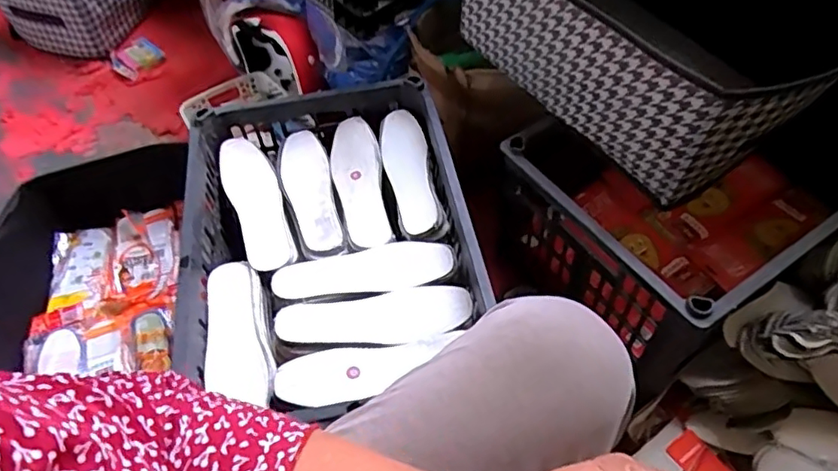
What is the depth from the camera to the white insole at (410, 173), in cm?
81.1
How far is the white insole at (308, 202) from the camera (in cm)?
80.5
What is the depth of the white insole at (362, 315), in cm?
67.9
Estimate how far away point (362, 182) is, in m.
0.80
